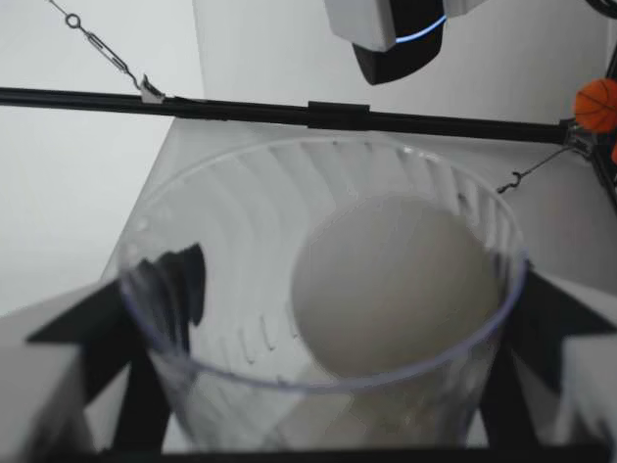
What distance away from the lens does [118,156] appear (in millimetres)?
912

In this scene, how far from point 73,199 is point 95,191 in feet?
0.132

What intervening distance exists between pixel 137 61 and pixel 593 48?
62.0 centimetres

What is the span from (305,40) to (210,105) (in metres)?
0.157

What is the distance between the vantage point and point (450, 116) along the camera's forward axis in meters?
0.861

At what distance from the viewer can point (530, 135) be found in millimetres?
845

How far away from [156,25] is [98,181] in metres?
0.248

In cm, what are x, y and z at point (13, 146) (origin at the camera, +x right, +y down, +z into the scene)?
(-43.7, -12.6, 93.7)

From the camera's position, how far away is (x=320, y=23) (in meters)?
0.821

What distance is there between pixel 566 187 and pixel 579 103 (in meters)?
0.104

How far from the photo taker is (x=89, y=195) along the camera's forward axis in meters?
0.959

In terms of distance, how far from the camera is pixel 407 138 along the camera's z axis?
0.846 metres

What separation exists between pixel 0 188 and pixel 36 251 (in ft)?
0.376

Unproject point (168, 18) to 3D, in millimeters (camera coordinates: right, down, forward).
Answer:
(-188, -289, 848)

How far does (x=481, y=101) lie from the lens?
85.2cm

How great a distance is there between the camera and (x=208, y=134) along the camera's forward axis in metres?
0.852

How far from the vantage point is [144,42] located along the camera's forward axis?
0.869m

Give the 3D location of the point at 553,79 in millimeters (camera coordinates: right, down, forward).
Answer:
(333, -207, 836)
